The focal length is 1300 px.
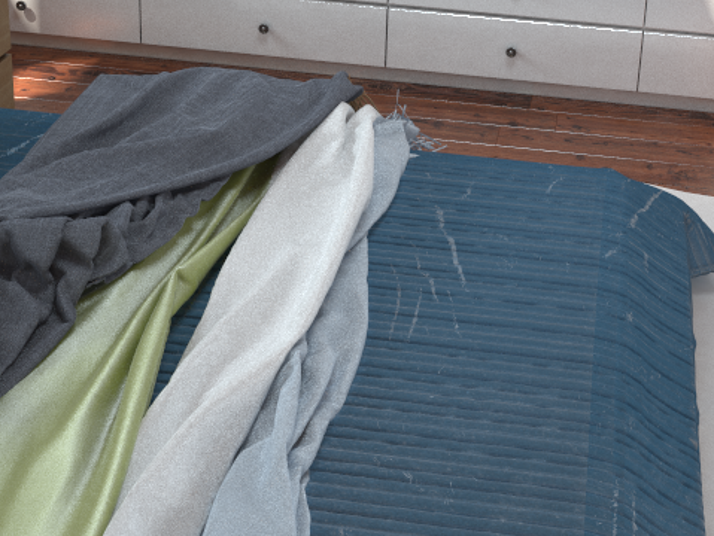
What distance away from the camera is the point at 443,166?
2.91 m

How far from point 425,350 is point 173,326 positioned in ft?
1.44

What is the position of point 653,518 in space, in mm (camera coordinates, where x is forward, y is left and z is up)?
(2038, -446, -369)

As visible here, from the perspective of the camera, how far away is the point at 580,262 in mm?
2570

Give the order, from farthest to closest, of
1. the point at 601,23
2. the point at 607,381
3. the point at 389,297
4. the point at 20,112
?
the point at 601,23, the point at 20,112, the point at 389,297, the point at 607,381

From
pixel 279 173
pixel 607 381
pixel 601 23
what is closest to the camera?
pixel 607 381

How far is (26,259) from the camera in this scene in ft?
7.36

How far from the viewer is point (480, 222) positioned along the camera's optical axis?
106 inches

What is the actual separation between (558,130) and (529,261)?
1286 millimetres

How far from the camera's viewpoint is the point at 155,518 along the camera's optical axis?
191 cm

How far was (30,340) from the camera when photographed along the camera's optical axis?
7.22 feet

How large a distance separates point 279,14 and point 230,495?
7.57 feet

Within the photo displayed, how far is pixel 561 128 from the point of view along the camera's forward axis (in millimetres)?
3785

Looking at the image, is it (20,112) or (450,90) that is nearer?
(20,112)

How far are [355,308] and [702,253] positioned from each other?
987 millimetres

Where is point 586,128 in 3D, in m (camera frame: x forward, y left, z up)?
(3.79, -0.67, 0.40)

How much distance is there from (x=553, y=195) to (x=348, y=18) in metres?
1.37

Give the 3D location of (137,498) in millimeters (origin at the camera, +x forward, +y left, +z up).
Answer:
(1909, 289, -298)

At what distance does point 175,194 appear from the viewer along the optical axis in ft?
8.40

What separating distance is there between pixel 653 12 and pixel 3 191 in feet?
6.71

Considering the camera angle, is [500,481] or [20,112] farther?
[20,112]

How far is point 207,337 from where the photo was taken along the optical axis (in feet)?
7.34

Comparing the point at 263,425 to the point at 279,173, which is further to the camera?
the point at 279,173
